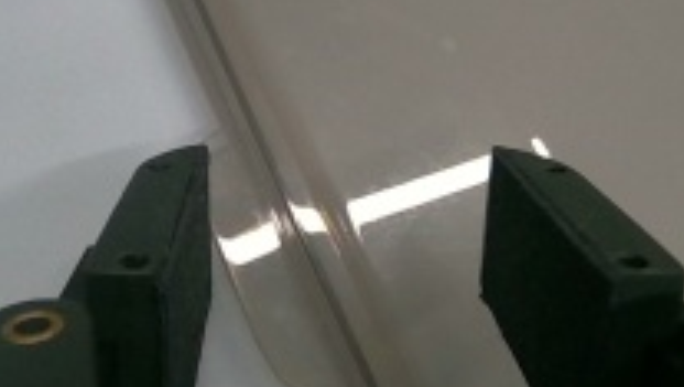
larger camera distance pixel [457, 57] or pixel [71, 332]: pixel [457, 57]
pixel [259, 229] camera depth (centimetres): 11.3
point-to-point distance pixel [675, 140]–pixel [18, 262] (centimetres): 12.3
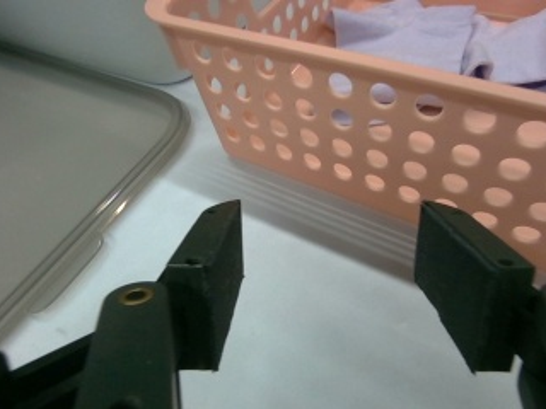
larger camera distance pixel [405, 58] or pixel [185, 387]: pixel [405, 58]
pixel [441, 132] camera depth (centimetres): 11.5
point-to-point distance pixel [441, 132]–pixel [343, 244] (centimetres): 6.9
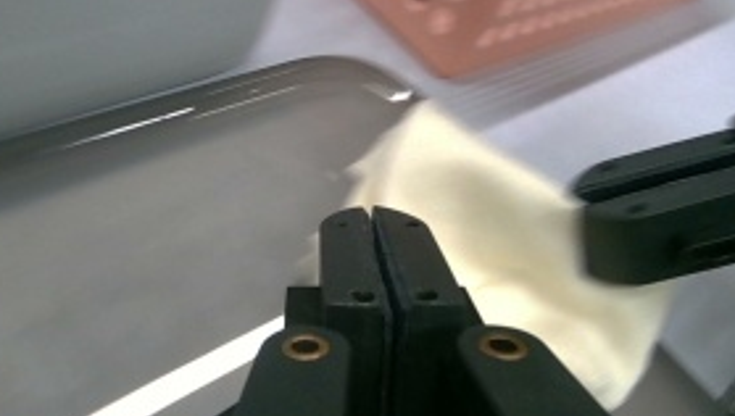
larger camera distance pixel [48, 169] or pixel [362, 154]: pixel [362, 154]
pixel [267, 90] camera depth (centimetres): 20.1
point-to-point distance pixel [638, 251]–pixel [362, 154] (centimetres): 9.5
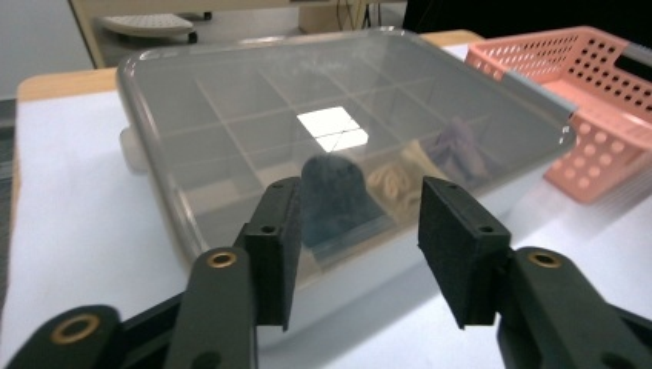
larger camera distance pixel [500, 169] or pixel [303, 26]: pixel [303, 26]
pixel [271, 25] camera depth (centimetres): 204.3
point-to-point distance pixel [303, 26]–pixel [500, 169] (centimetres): 205.0
